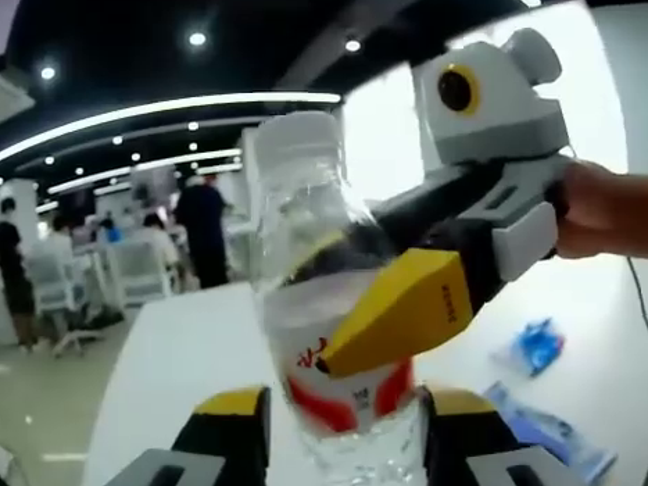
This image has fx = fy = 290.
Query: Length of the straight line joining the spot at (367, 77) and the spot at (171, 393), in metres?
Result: Close to 4.59 metres.
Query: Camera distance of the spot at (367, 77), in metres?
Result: Around 3.95 metres.
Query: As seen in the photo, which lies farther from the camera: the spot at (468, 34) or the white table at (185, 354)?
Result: Probably the spot at (468, 34).
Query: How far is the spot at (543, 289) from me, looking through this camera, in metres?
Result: Its depth is about 0.66 metres.
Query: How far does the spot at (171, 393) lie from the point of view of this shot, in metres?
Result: About 0.42 metres.
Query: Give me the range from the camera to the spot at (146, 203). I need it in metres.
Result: Maybe 2.81 metres.
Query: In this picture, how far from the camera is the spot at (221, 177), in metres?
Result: The spot at (221, 177) sits about 5.86 metres away.
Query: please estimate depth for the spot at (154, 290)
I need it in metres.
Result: Approximately 2.18 metres.
